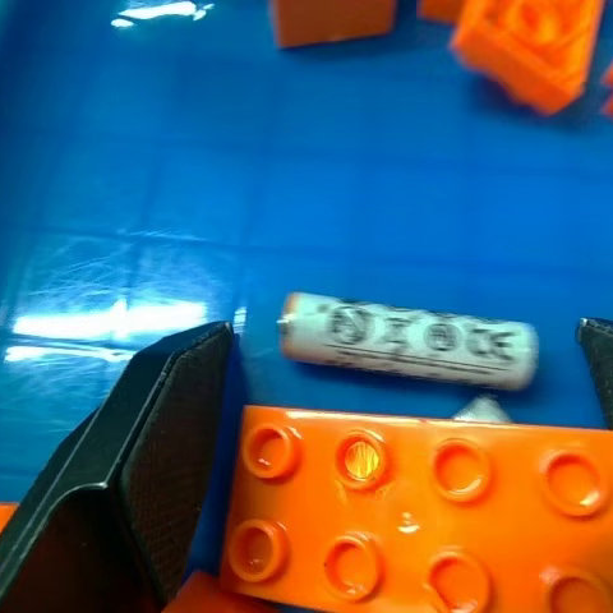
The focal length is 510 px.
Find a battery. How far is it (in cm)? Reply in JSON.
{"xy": [408, 342], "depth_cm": 9.5}
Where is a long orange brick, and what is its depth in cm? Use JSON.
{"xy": [429, 512], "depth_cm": 7.7}
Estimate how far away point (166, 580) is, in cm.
6.6
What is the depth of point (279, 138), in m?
0.122
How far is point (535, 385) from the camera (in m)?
0.103
